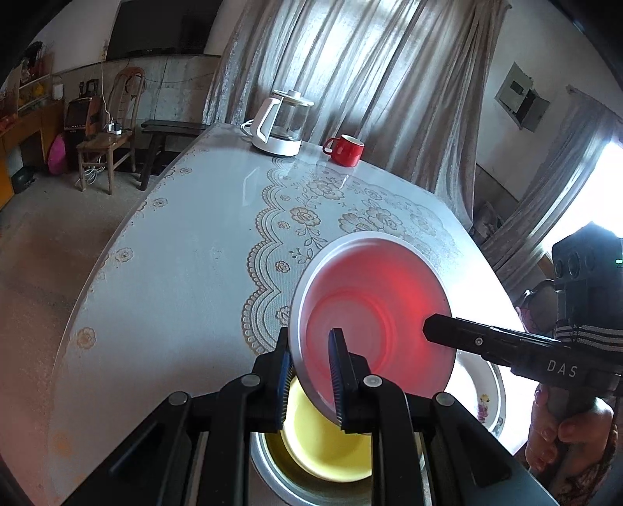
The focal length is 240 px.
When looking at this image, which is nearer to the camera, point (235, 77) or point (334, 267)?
point (334, 267)

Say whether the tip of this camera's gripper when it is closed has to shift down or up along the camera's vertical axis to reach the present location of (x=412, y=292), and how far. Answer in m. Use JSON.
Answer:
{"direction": "up", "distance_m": 0.020}

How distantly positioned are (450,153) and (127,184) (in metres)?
2.686

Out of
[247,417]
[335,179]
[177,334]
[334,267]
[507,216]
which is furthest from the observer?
[507,216]

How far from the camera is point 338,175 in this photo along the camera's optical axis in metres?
0.628

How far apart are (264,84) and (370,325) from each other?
188.3 cm

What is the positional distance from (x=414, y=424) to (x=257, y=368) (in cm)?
6.3

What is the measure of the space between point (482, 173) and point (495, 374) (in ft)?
8.917

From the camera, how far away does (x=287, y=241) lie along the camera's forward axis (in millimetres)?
369

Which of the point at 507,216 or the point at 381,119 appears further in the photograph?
the point at 507,216

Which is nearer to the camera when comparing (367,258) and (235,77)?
(367,258)

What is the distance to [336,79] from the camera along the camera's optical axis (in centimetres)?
131.7

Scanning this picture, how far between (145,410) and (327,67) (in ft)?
6.426

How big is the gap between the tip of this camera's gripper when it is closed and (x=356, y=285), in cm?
5.4

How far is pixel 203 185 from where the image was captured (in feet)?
1.294

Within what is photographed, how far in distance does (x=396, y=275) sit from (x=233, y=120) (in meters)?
1.902

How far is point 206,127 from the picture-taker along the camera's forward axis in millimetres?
1472

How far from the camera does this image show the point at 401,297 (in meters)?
0.163

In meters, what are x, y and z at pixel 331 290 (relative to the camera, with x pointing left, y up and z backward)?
(-0.015, -0.012, -0.161)

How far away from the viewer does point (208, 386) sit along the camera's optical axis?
0.192m

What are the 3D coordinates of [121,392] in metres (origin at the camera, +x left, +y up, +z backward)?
(0.175, -0.112, -0.149)

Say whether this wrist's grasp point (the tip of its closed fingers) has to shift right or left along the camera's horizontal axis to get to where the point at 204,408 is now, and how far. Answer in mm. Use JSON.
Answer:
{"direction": "left", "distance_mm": 36}

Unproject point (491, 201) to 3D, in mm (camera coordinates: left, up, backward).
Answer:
(-2271, 881, -2258)

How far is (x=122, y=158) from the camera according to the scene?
53.66 inches

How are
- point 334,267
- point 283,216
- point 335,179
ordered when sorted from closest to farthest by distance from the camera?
1. point 334,267
2. point 283,216
3. point 335,179

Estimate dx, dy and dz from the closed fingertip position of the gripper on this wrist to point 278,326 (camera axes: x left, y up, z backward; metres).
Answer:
(0.034, -0.028, -0.135)

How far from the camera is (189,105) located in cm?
139.7
